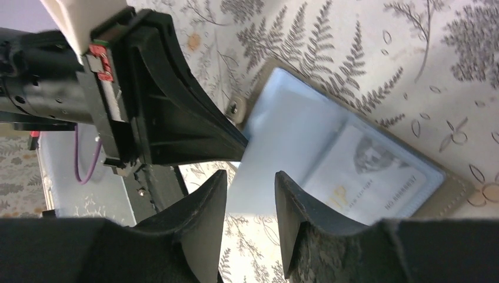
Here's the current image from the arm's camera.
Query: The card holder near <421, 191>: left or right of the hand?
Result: For the card holder near <421, 191>, it's right.
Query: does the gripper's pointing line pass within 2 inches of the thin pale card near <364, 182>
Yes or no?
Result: No
